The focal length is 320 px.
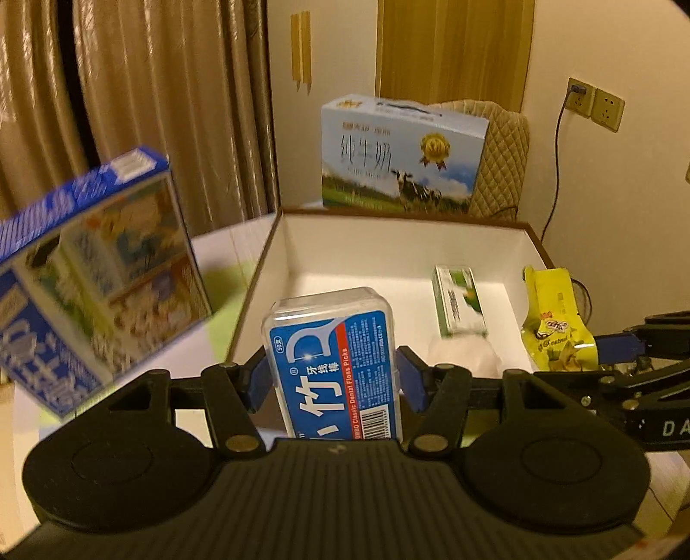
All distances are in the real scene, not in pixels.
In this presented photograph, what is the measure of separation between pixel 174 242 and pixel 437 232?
32.6cm

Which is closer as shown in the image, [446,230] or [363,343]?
[363,343]

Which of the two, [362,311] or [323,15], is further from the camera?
[323,15]

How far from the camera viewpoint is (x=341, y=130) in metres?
0.51

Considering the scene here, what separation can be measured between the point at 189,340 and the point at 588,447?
0.43 m

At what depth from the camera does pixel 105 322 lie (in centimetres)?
28.4

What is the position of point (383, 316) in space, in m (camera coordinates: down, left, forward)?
(0.018, -0.019, 0.129)

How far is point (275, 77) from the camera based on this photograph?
1069 mm

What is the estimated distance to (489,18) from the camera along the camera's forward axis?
519mm

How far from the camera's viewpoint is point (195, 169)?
1.31 meters

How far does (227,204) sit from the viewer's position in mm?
1446

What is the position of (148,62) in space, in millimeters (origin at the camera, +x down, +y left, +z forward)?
(-815, 731, 880)

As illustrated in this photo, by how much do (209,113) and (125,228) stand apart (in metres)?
1.13

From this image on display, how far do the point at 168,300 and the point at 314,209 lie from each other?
21.7 cm

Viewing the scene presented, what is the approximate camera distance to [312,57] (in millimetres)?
745

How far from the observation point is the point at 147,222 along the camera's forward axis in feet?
0.92

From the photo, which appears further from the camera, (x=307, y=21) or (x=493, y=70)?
(x=307, y=21)
